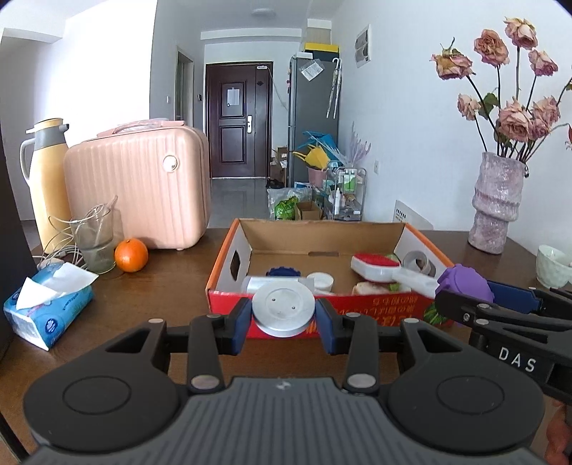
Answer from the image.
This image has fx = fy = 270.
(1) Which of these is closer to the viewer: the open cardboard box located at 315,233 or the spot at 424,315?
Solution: The spot at 424,315, it seems.
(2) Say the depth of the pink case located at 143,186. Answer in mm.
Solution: Approximately 429 mm.
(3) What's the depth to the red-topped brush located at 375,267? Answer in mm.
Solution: Its depth is about 348 mm.
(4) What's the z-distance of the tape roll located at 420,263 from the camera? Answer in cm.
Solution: I'd say 41.7 cm.
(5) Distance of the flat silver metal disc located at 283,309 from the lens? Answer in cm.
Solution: I'd say 14.3 cm.
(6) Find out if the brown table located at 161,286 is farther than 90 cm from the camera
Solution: no
